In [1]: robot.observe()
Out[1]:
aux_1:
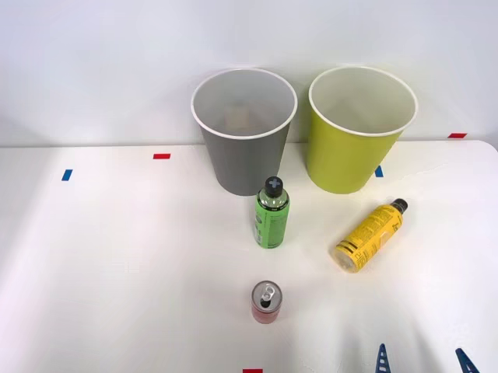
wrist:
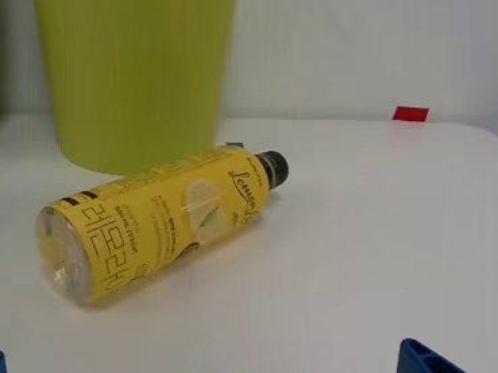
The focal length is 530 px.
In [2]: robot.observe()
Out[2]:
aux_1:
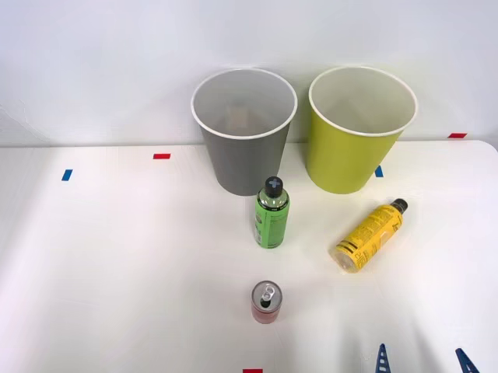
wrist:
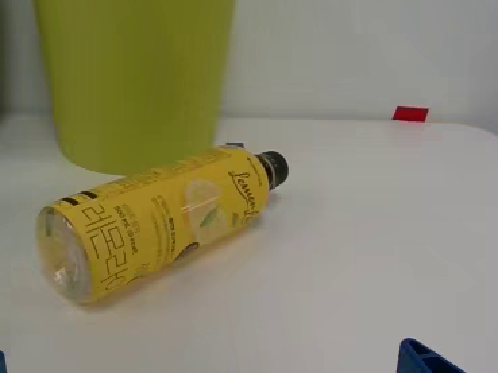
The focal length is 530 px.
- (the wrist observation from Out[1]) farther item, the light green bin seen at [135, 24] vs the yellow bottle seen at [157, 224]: The light green bin.
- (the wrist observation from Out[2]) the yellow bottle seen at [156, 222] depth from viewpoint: 12.5 inches.
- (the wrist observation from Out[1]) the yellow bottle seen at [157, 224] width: 2.3 inches.
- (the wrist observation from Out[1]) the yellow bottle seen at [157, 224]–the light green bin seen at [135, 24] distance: 7.2 inches.
